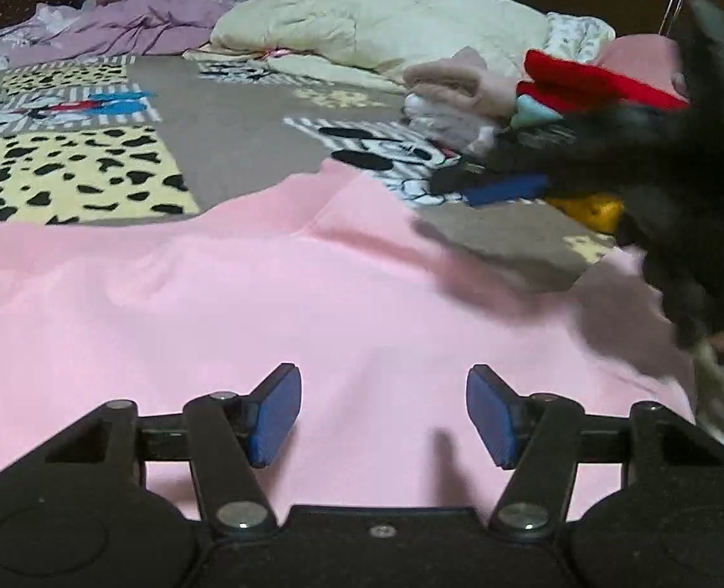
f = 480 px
Give me the range from the camera to the spot at (439,355). (Unit: cm) Just the number. Answer: 24.8
How far is the spot at (128,453) from where the picture was taken in cm? Just the number. Answer: 7.6
Give the depth of the spot at (217,307) relative to the camera. (Unit: cm) Just the number. Answer: 24.7
If I'm looking through this camera, how far away is the spot at (639,431) in cm? Just the number. Answer: 8.0
From the spot at (439,355), how far is the spot at (639,431) in cm? Just the number. Answer: 16.9
What's the distance to the spot at (193,130) from the camera position in cm? Just the number. Answer: 52.3
